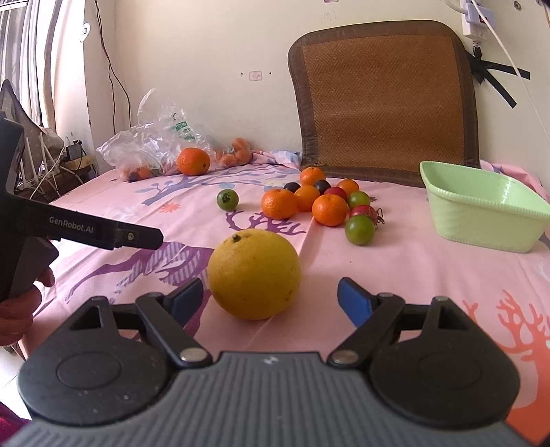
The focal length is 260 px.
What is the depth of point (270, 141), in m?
0.602
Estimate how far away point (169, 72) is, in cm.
63.1
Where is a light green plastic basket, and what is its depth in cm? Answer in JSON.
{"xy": [476, 207], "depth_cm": 17.7}
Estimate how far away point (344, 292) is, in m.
0.122
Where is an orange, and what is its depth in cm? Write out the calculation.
Position in the image: (279, 204)
Opposite edges: (261, 204), (297, 204)
Size in pixels = 297 − 261 = 36 px
Actual size ≈ 4.1 cm
Depth = focal length × actual size / size in pixels = 260 × 4.1 / 36 = 29.6 cm
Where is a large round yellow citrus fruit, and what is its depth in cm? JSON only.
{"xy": [254, 272], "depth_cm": 14.3}
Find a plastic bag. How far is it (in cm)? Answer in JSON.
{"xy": [144, 151], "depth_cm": 55.7}
